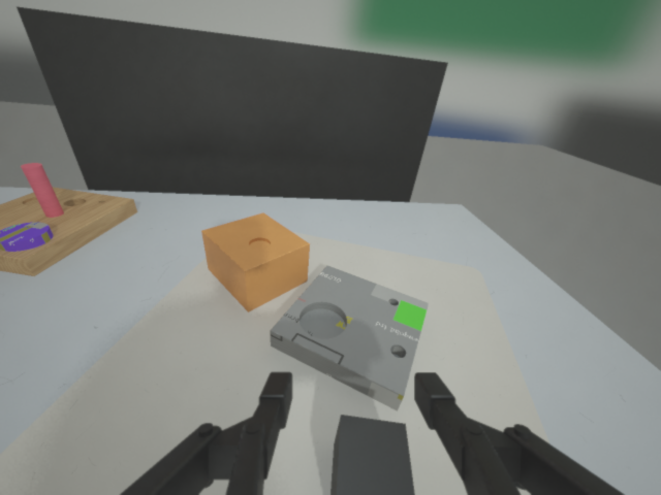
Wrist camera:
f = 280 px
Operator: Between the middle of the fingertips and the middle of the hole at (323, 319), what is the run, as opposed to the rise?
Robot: 8.8 cm
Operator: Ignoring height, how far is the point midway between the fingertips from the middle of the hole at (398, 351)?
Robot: 7.6 cm
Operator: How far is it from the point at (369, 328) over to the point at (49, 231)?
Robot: 32.7 cm
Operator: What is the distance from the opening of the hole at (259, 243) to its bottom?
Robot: 0.3 cm
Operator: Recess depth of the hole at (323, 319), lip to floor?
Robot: 0.9 cm
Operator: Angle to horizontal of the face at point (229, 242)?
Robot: 0 degrees
